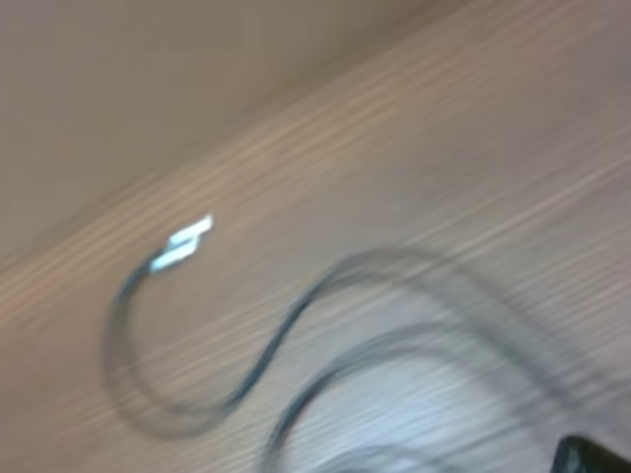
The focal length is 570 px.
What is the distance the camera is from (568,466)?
0.297 feet

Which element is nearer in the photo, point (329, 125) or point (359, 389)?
point (359, 389)

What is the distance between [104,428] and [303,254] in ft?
0.595

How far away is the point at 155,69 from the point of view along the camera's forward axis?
353 millimetres

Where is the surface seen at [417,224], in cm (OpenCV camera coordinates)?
(6.2, -0.7, 35.9)

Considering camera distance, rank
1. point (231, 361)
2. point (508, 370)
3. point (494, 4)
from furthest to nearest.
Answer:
point (494, 4) > point (231, 361) > point (508, 370)

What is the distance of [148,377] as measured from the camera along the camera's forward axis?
0.381 metres

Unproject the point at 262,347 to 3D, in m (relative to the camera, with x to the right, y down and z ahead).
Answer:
(-0.034, 0.071, 0.362)

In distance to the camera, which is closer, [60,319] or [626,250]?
[626,250]

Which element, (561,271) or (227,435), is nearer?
(561,271)

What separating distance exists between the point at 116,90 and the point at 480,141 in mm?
231

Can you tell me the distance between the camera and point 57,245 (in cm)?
45.1

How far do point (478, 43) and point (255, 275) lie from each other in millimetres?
215

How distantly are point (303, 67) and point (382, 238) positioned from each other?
133 millimetres

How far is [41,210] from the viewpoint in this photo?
418 mm

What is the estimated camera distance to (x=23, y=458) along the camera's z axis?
390 mm

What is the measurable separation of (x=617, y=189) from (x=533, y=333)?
9.4cm

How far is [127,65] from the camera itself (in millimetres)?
342

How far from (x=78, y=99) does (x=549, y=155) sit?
0.288 m

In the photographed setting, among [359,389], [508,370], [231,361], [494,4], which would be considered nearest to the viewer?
[508,370]

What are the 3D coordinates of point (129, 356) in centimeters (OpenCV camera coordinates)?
(-13.2, 8.5, 39.2)

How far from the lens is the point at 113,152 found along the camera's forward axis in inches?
15.59

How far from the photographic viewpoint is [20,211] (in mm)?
411
